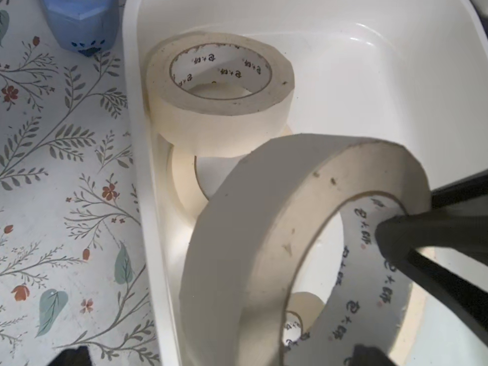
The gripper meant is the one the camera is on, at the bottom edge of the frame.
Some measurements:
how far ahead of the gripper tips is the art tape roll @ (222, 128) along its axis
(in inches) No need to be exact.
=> about 6 in
